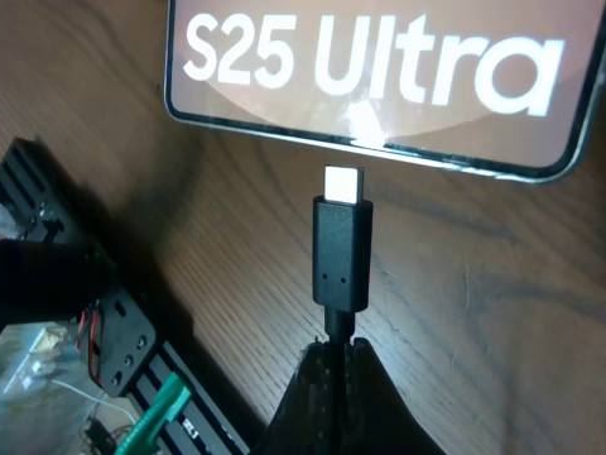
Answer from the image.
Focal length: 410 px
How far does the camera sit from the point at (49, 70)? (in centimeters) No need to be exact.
46 cm
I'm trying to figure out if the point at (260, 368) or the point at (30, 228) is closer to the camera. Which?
The point at (260, 368)
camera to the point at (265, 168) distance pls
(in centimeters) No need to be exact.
31 cm
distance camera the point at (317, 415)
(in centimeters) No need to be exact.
7 cm
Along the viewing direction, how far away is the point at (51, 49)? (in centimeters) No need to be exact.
47 cm
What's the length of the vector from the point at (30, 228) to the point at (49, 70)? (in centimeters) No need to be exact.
19 cm
